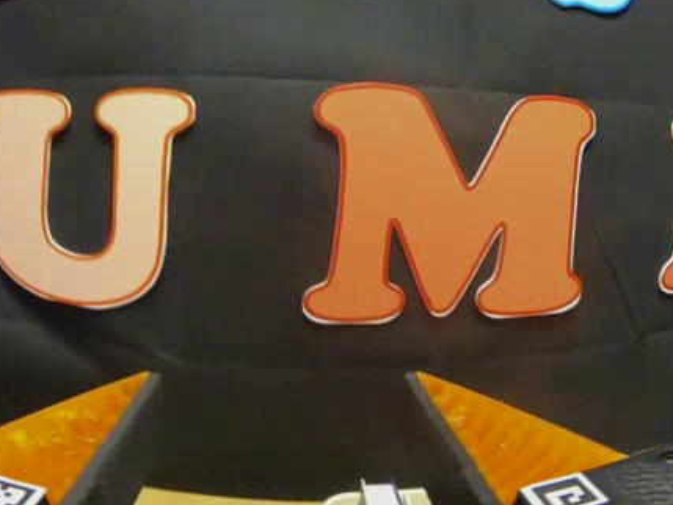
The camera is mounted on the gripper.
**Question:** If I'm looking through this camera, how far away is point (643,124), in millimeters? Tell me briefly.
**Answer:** The z-distance from the camera to point (643,124) is 634 millimeters.

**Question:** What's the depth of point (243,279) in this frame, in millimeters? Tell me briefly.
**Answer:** In camera coordinates, point (243,279) has a depth of 629 millimeters.

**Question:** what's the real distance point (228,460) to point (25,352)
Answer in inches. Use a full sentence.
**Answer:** Measured point to point, point (228,460) and point (25,352) are 14 inches apart.

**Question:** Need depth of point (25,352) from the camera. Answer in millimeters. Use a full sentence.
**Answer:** The estimated depth of point (25,352) from the camera is 644 millimeters.

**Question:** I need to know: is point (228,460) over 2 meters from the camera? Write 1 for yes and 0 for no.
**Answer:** 0

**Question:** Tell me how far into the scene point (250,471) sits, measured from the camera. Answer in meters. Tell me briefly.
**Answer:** The depth of point (250,471) is 0.71 meters.

